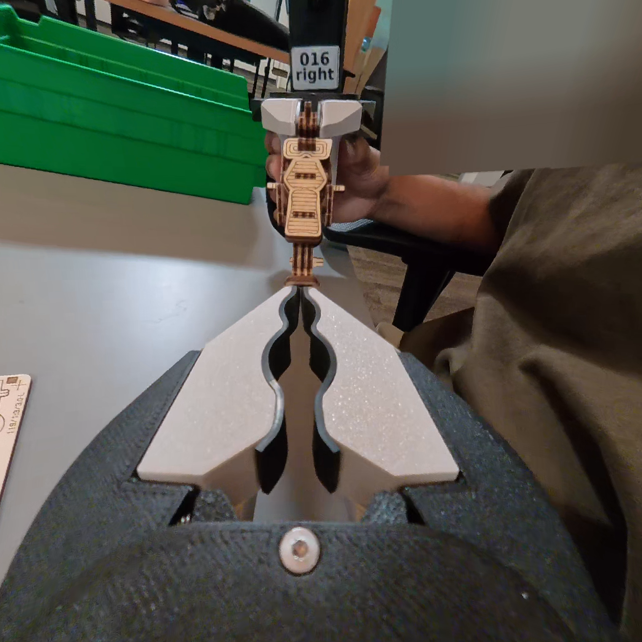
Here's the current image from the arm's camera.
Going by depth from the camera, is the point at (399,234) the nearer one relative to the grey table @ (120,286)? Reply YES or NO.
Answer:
NO.
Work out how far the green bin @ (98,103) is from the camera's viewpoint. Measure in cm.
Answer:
The distance from the camera to the green bin @ (98,103) is 29.7 cm.
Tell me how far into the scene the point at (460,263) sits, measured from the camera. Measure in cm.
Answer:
The point at (460,263) lies at roughly 42.1 cm from the camera.
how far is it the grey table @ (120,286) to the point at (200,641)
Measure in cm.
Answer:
The straight-line distance between the grey table @ (120,286) and the point at (200,641) is 25.4 cm.
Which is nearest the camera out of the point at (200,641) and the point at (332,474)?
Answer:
Looking at the point at (200,641) and the point at (332,474), what sits nearer the lens is the point at (200,641).
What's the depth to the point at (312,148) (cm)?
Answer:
The range from the camera to the point at (312,148) is 16.2 cm.
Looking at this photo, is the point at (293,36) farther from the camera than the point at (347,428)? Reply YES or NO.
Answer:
YES.
